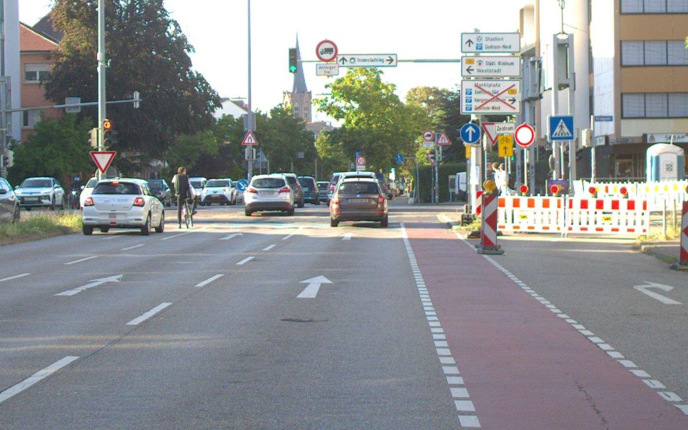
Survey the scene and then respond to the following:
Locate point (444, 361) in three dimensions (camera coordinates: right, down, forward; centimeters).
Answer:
(82, 120, 1386)

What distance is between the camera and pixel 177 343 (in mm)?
15434

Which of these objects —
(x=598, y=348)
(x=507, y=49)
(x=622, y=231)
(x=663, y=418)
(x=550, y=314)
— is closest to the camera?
(x=663, y=418)

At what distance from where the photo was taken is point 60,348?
48.6ft

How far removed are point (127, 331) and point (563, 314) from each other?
5.22 meters

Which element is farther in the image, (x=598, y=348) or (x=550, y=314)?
(x=550, y=314)

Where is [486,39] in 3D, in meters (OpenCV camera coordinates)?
(4.59, -5.64, 54.24)

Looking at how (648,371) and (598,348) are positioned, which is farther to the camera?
(598,348)

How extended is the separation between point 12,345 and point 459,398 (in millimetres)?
5219

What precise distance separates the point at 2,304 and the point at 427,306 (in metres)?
5.02

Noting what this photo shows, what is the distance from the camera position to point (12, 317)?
18.0 meters

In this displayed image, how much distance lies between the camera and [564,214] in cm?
4352

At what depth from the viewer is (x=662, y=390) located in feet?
40.2

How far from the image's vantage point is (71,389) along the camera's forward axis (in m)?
12.0

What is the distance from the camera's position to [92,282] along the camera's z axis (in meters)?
23.8

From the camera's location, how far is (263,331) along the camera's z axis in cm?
1656

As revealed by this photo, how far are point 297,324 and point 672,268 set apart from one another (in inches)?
533

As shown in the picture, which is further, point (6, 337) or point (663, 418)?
point (6, 337)

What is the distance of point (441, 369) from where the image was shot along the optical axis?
13.4 meters

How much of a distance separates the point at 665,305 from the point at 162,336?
24.5ft

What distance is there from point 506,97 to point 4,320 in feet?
125

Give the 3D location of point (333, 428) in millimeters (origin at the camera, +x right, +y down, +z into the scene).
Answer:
(-62, 1289, 10259)

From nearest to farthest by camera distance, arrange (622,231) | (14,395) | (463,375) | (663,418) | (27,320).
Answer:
(663,418) → (14,395) → (463,375) → (27,320) → (622,231)
